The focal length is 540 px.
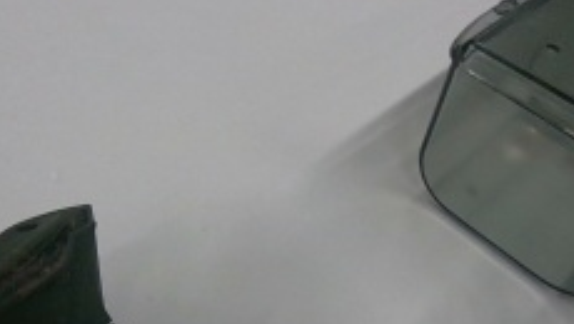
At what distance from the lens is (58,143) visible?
15.7 cm

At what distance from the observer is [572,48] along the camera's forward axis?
0.680ft

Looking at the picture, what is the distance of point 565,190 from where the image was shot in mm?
120

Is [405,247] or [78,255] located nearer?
[78,255]

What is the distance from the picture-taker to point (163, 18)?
203mm

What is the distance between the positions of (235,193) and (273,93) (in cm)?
4.4

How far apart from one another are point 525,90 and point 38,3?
0.553 feet

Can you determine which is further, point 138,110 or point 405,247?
point 138,110

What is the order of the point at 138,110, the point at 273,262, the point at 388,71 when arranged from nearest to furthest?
the point at 273,262 < the point at 138,110 < the point at 388,71

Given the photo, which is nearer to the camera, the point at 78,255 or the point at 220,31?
the point at 78,255

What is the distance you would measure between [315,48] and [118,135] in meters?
0.078

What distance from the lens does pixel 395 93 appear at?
18.6cm

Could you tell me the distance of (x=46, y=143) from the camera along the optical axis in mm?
157

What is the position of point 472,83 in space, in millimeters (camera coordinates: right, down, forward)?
(42, -18, 124)

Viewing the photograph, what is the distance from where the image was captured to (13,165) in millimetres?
150

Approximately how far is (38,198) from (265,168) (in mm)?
61

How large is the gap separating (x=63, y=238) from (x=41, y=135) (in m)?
0.089

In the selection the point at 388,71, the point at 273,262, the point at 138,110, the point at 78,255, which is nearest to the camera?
the point at 78,255

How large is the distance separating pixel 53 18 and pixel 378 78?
0.379 ft

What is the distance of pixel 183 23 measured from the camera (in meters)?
0.201

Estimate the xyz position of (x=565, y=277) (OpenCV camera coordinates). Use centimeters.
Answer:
(7.1, 2.9, 13.3)

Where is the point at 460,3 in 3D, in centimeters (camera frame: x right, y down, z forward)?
(7.3, -6.6, 23.0)

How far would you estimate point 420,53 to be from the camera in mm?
203
